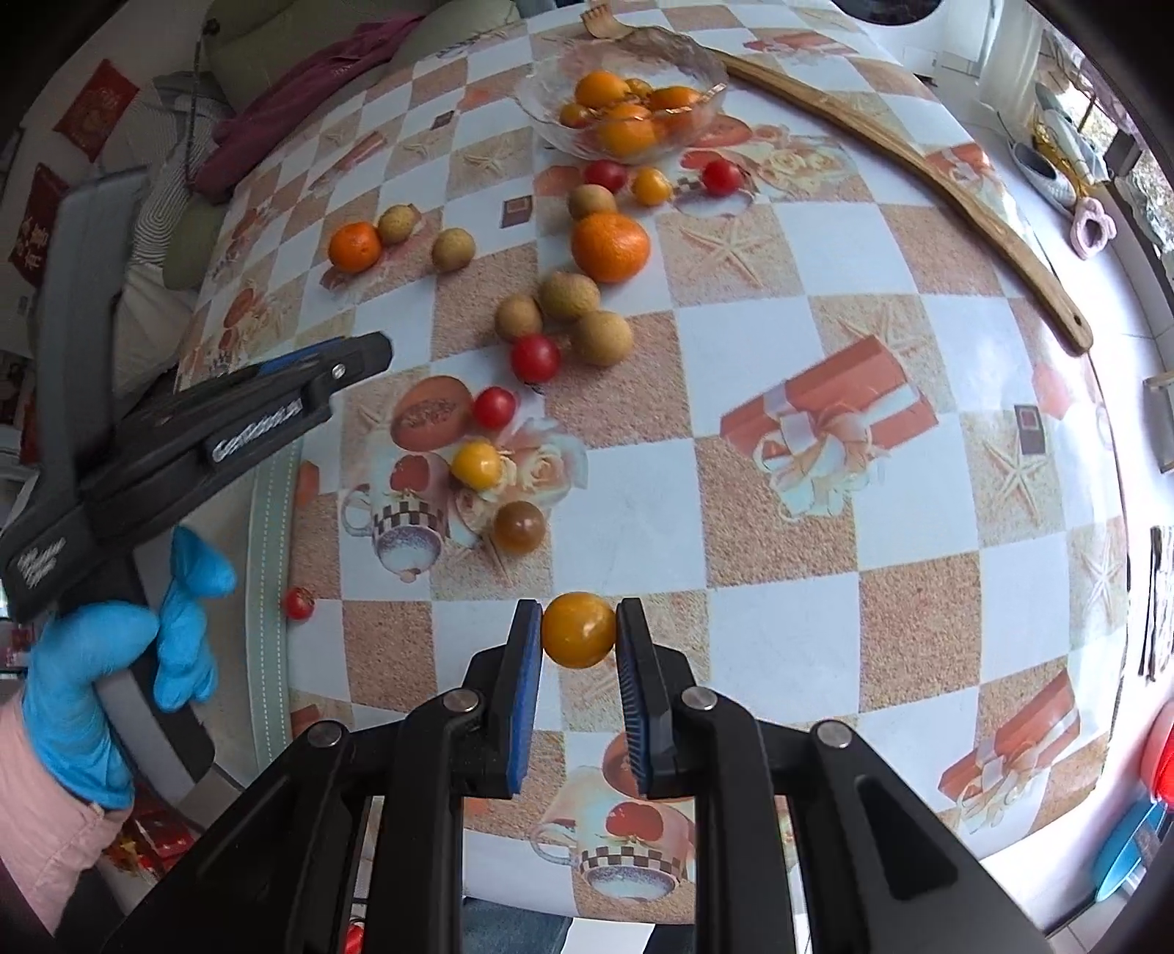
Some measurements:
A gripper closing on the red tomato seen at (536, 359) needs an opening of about 2.2 cm.
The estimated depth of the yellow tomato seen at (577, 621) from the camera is 10.9 cm.
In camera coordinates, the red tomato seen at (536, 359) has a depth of 19.1 cm.
